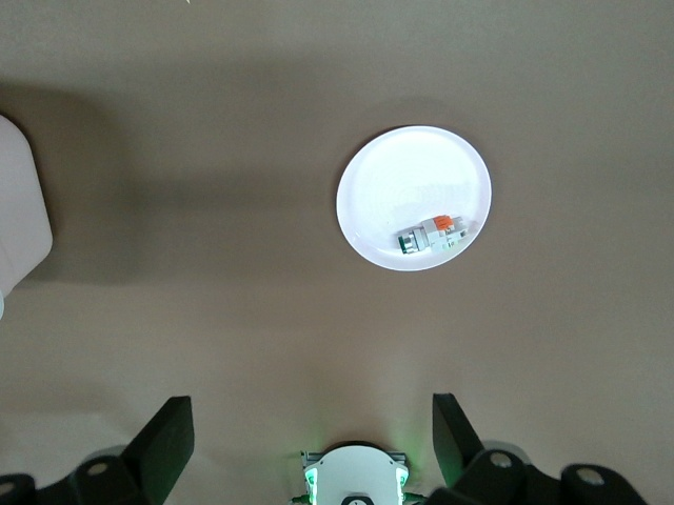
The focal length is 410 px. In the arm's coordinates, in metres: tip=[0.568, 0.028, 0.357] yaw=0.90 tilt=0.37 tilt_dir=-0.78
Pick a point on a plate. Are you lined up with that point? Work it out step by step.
Plate: at (415, 174)
Where the gripper would land: (338, 163)
Error right in the picture ≈ 0.091 m
Error up in the picture ≈ -0.012 m
Picture right, in the arm's axes = (cos(yaw), sin(yaw)) = (cos(0.90), sin(0.90)) = (0.622, 0.783)
Picture up, in the arm's axes = (-sin(yaw), cos(yaw)) = (-0.783, 0.622)
Move = error right * picture right + error up * picture up = 0.091 * (0.622, 0.783) + (-0.012) * (-0.783, 0.622) = (0.066, 0.064) m
Target = tip + move = (0.568, 0.028) + (0.066, 0.064) = (0.634, 0.092) m
Length of the move = sqrt(0.066^2 + 0.064^2) = 0.092 m
Lined up (within 0.02 m)? 0.092 >= 0.02, so no
